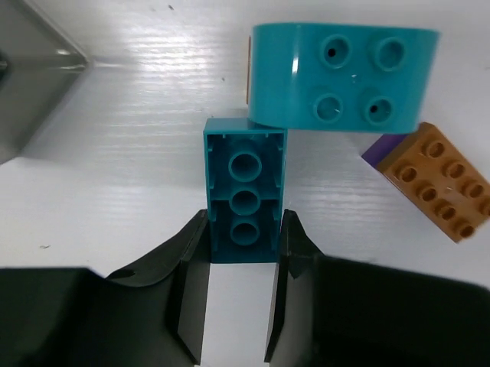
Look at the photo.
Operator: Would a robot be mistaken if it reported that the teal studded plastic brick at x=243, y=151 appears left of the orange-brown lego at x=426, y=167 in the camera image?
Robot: No
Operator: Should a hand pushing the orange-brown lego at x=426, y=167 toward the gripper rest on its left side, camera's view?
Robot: No
